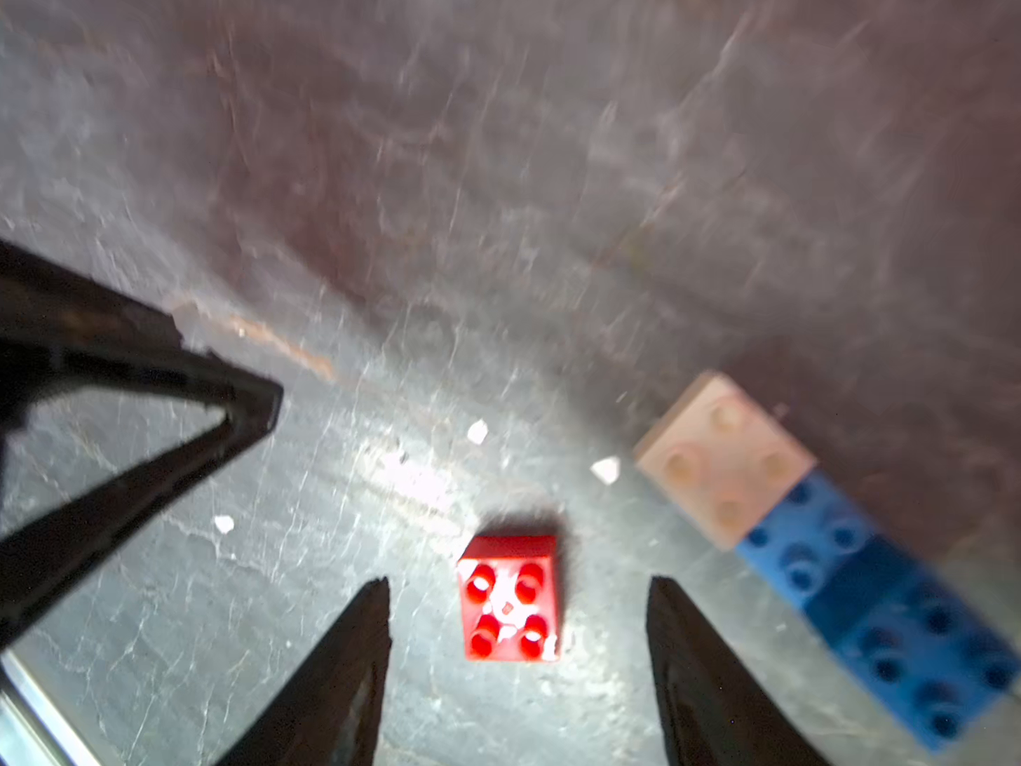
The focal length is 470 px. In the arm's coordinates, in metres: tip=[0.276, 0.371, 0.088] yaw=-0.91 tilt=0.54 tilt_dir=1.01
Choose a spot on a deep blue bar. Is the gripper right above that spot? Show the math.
Deep blue bar: at (881, 600)
Spot straight below the gripper: (557, 501)
Error right in the image ≈ 0.086 m
Error up in the image ≈ -0.008 m
Image right, in the arm's axes = (cos(yaw), sin(yaw)) = (cos(-0.91), sin(-0.91)) = (0.614, -0.790)
Image up, in the arm's axes = (-sin(yaw), cos(yaw)) = (0.790, 0.614)
Move = error right × image right + error up × image up = 0.086 × (0.614, -0.790) + (-0.008) × (0.790, 0.614) = (0.046, -0.073) m
Goal = tip + move = (0.276, 0.371) + (0.046, -0.073) = (0.322, 0.298) m
Distance to move = √(0.046² + (-0.073)²) = 0.086 m
Lined up (within 0.02 m)? 0.086 ≥ 0.02, so no
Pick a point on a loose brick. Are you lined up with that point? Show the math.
Loose brick: at (509, 596)
Spot straight below the gripper: (557, 501)
Error right in the image ≈ -0.013 m
Error up in the image ≈ -0.024 m
Image right, in the arm's axes = (cos(yaw), sin(yaw)) = (cos(-0.91), sin(-0.91)) = (0.614, -0.790)
Image up, in the arm's axes = (-sin(yaw), cos(yaw)) = (0.790, 0.614)
Move = error right × image right + error up × image up = -0.013 × (0.614, -0.790) + (-0.024) × (0.790, 0.614) = (-0.027, -0.004) m
Goal = tip + move = (0.276, 0.371) + (-0.027, -0.004) = (0.249, 0.367) m
Distance to move = √((-0.027)² + (-0.004)²) = 0.027 m
Lined up (within 0.02 m)? 0.027 ≥ 0.02, so no
